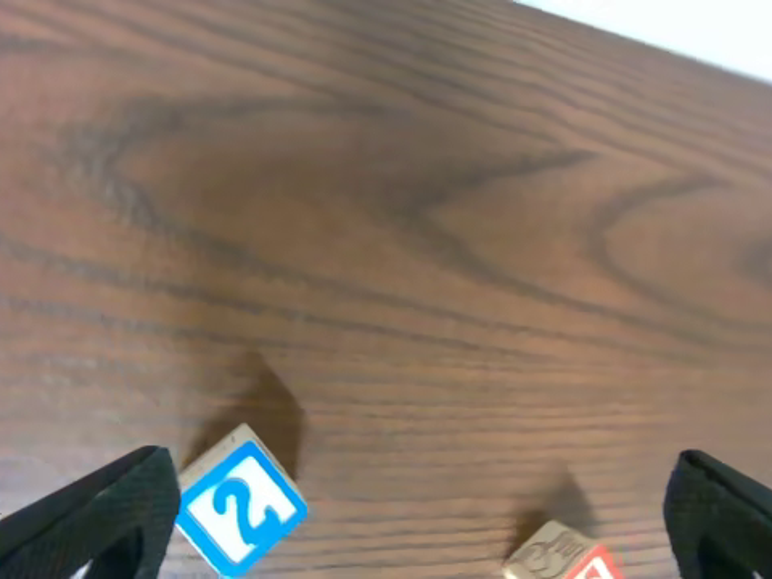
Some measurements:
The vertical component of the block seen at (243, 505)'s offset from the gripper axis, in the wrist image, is 0.051 m down.
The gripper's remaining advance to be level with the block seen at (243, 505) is 0.038 m.
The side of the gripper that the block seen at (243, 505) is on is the left.
